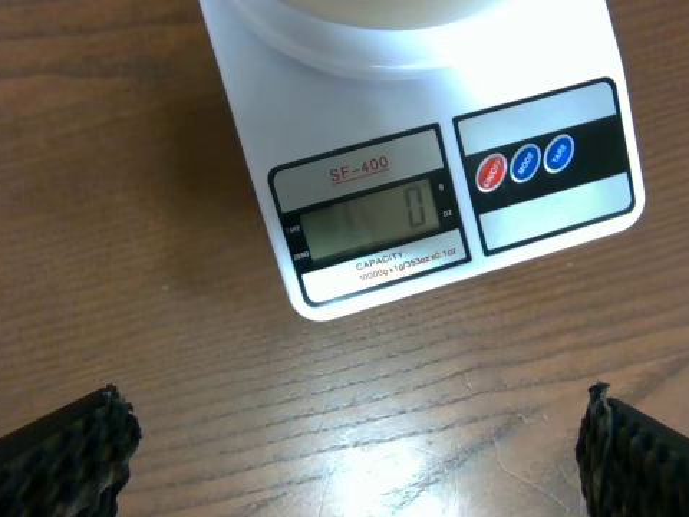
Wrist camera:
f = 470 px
range to the scale @ (327,246) (millimetres): 180
measured depth of the spot at pixel (240,480) (millimetres): 197
depth to the spot at pixel (460,48) (millimetres): 174
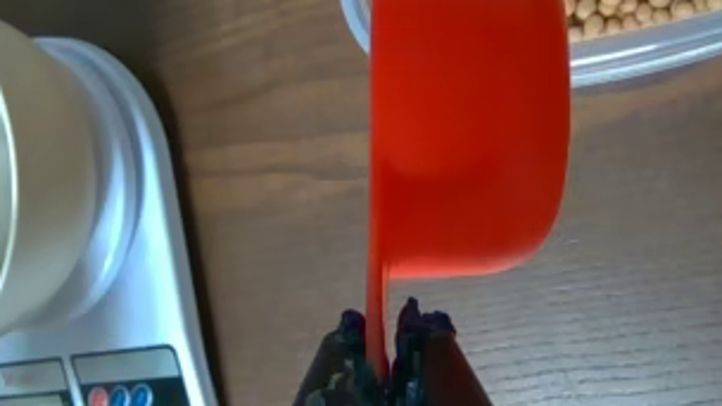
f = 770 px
range to the red scoop @ (471,93) (millimetres): 97
measured depth of the spot at pixel (419,224) (millimetres): 99
depth to the spot at pixel (55,312) (millimetres): 375
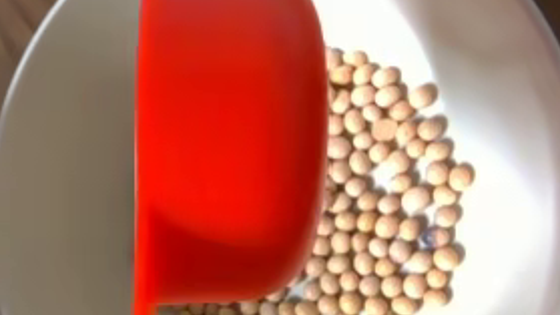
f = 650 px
range to the spot at pixel (546,49) (millimetres): 148
measured depth of the scoop @ (227,135) (millimetres): 89
depth to the spot at pixel (209,279) (millimetres): 91
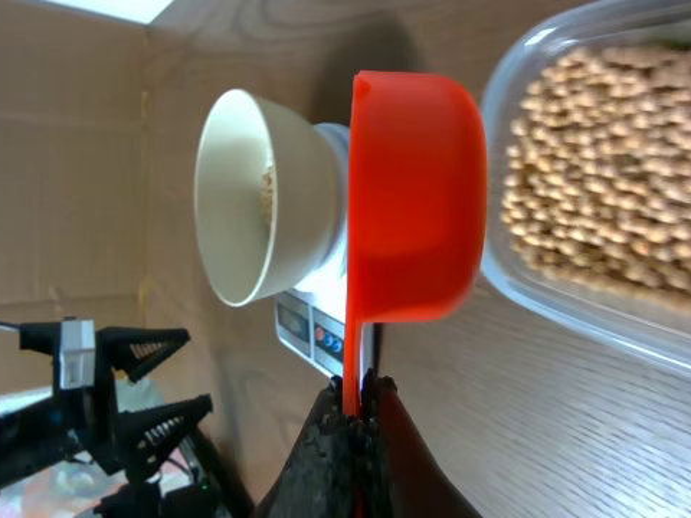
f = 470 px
range to the bowl @ (248,202) (millimetres): 444
measured depth of the scoop @ (413,194) (millimetres): 89
depth to the spot at pixel (203,36) (millimetres): 700
